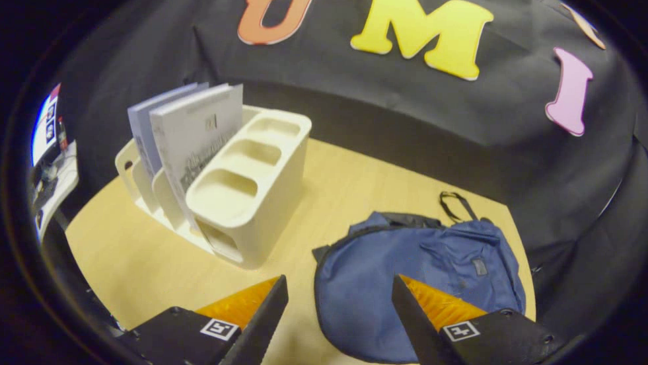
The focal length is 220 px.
Input: If you stretched a string from the schoolbag located at column 368, row 288 straight to the surface at column 419, row 293, how long would it be? Use a full sentence.
Output: The schoolbag located at column 368, row 288 and the surface at column 419, row 293 sit about 214 mm from each other.
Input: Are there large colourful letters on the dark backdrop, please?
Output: Yes, large colourful letters are attached to the dark backdrop.
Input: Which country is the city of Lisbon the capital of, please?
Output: Portugal
Input: Tell me the distance from the viewpoint to the surface at column 487, row 101. Use a full sentence.
Output: The distance between the camera and the surface at column 487, row 101 comes out to 433 mm.
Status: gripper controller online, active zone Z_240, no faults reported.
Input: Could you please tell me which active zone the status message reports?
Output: The active zone reported is Z_240.
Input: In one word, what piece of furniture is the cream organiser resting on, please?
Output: Table
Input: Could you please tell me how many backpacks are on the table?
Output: There is one backpack on the table.
